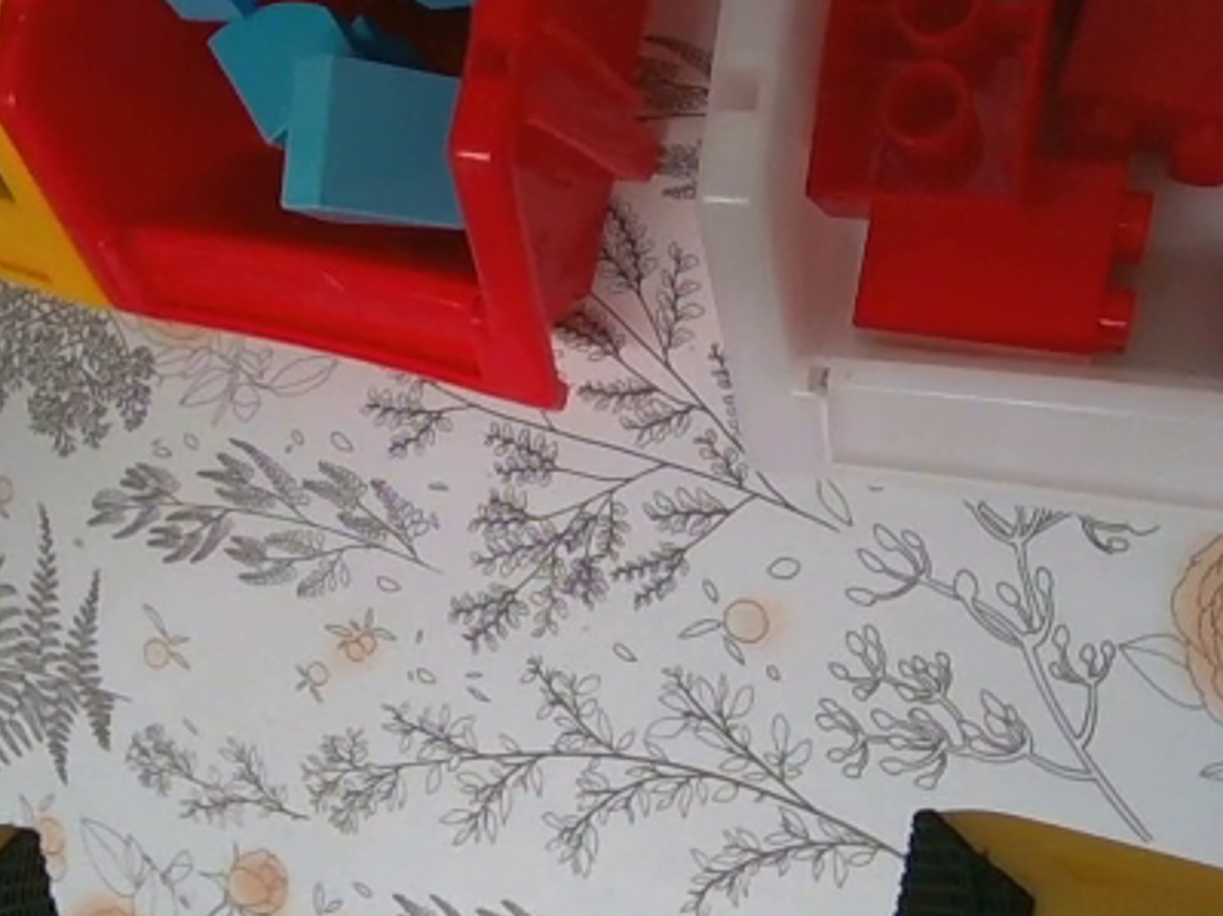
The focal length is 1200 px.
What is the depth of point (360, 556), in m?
0.293
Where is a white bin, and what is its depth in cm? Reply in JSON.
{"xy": [1160, 427], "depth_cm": 18.0}
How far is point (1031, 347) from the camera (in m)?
0.196
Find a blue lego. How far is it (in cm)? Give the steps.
Position in the image: (369, 121)
Edges: (372, 223), (385, 64)
Apparent span = sqrt((385 - 372)^2 + (223 - 64)^2) = 160 px
True span: about 3.2 cm
Distance from the camera = focal length * true span / apparent span = 1200 * 3.2 / 160 = 24.0 cm
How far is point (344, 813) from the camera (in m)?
0.293
